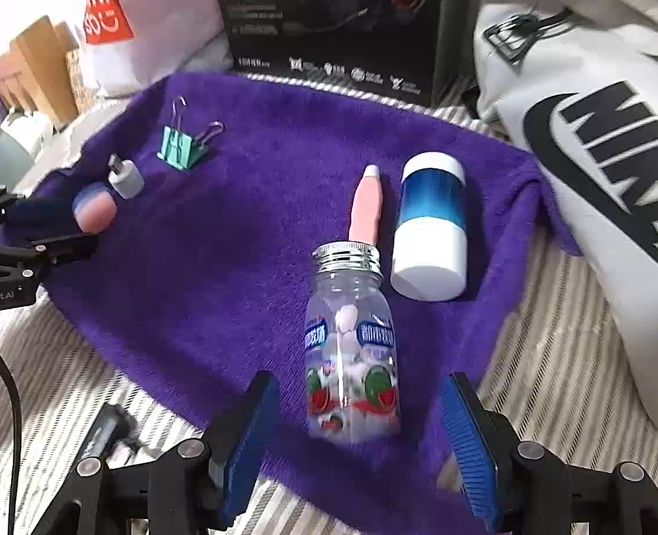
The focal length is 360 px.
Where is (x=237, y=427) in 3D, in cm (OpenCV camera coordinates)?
(-2.4, 4.0, 8.4)

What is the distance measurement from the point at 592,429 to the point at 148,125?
0.40 m

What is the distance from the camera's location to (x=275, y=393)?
0.358 feet

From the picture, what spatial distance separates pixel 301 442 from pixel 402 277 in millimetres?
87

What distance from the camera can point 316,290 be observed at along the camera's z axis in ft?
0.49

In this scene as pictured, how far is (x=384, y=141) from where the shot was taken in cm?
22.2

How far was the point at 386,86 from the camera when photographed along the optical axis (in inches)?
10.64

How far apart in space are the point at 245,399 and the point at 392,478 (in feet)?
0.22

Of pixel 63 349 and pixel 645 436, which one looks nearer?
pixel 645 436

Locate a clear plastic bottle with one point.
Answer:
(351, 352)

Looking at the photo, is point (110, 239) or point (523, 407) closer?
point (523, 407)

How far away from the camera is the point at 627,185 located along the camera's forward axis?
4.56 inches

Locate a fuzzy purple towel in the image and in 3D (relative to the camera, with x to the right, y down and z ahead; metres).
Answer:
[236, 263], at (-0.054, -0.002, 0.203)

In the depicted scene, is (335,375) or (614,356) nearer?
(335,375)

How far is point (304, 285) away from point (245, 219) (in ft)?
0.21

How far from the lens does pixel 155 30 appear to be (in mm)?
262

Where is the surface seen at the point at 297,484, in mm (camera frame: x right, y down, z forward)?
(-13, 77, 112)

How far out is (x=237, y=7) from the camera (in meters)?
0.26

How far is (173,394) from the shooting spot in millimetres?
134
